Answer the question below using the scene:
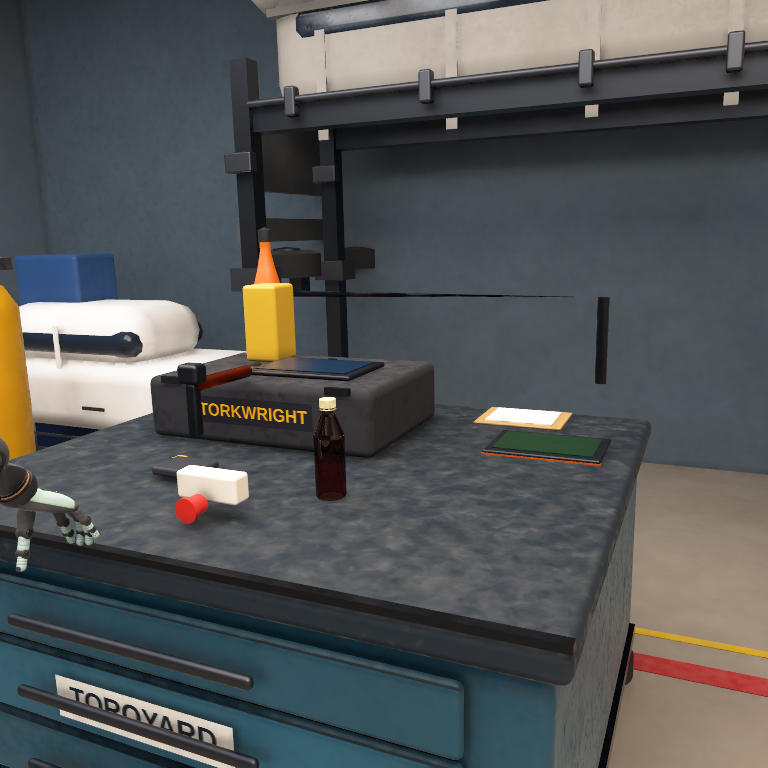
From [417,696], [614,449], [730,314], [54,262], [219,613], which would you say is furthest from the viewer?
[54,262]

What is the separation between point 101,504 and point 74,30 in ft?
17.571

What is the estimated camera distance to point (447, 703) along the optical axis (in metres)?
1.080

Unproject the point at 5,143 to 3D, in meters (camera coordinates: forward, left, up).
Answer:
(5.772, 3.008, 1.911)

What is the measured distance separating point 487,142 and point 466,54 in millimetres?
921

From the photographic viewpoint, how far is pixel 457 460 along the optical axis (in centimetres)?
184.0

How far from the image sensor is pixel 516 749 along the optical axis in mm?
1082

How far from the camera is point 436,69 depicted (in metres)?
3.727

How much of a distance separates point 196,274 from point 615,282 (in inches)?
122.68

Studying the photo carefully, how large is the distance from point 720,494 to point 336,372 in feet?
9.297

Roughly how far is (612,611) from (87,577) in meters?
1.187

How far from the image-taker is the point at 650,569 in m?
3.095

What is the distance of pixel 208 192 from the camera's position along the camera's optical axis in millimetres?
5432

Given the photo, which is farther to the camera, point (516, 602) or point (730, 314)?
point (730, 314)

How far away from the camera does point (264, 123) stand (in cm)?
365.5

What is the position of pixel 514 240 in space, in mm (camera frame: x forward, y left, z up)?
(4572, -822, 903)

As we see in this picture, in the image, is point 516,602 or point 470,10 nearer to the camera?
point 516,602

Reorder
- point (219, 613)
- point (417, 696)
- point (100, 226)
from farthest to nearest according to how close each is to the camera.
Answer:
point (100, 226) > point (219, 613) > point (417, 696)

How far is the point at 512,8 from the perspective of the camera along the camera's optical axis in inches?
138.32

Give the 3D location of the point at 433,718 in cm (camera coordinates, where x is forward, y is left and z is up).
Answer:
(109.5, -7.5, -50.4)

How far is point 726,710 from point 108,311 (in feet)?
11.981

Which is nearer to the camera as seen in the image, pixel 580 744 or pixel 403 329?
pixel 580 744

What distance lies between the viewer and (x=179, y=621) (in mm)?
1272
